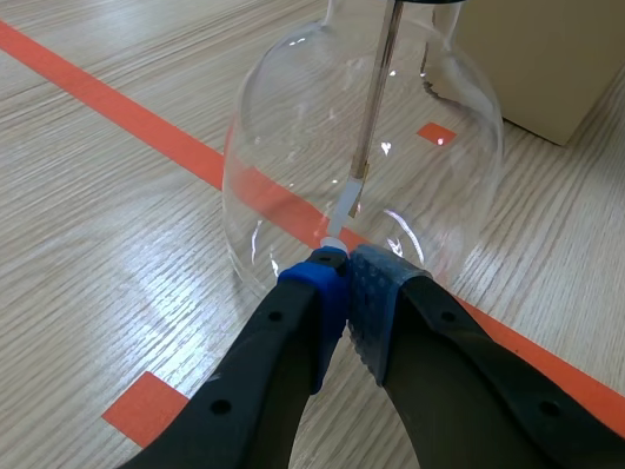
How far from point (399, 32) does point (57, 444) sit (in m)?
0.152

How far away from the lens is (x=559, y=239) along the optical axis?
0.738 feet

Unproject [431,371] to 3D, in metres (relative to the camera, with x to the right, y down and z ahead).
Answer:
(0.022, 0.026, 0.085)

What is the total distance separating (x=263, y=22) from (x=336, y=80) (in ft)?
0.836

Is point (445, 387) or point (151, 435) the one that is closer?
point (445, 387)

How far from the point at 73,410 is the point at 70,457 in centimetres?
1.5

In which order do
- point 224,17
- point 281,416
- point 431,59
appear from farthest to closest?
point 224,17 > point 431,59 > point 281,416

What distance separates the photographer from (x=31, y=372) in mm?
152

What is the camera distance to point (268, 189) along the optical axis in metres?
0.143

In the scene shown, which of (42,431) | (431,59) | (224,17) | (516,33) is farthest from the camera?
(224,17)

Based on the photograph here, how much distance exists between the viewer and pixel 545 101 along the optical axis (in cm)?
27.0

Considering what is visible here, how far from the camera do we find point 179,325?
17.0cm

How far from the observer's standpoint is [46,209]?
200 millimetres

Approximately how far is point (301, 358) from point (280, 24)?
314mm

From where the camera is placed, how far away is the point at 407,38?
0.367 feet

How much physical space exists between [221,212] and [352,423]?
10.8cm

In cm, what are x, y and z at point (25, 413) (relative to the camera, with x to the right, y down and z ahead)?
(-9.1, 5.7, 14.3)

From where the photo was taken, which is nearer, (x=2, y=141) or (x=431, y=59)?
(x=431, y=59)

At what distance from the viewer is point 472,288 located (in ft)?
0.650

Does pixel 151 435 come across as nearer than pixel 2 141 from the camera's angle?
Yes

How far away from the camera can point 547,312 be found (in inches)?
7.63

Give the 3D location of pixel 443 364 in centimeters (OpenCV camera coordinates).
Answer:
(2.3, 2.3, 8.1)

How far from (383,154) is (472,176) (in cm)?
3.5
